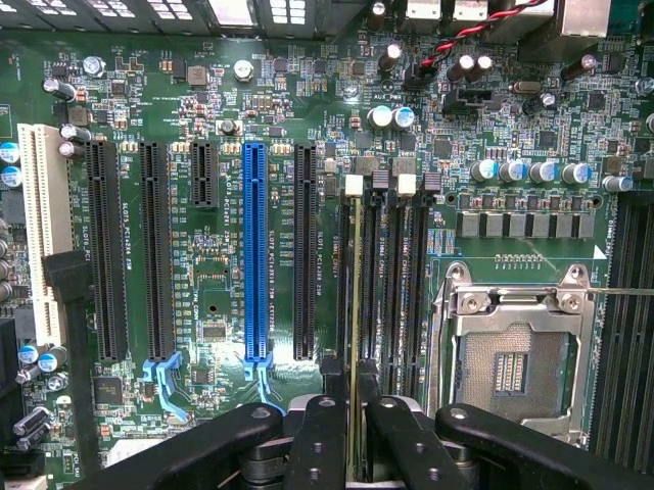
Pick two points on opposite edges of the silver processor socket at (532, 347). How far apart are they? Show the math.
True size ≈ 7.8 cm
Edges: (430, 337), (589, 354)
Size in pixels = sqrt((589 - 430)^2 + (354 - 337)^2) = 160 px
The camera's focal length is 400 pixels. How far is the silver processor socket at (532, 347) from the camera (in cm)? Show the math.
Depth = focal length * true size / size in pixels = 400 * 7.8 / 160 = 19.5 cm
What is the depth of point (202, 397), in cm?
18.3
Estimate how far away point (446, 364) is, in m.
0.186
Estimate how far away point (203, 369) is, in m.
0.181
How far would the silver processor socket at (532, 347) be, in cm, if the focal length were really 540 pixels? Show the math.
Depth = focal length * true size / size in pixels = 540 * 7.8 / 160 = 26.3 cm
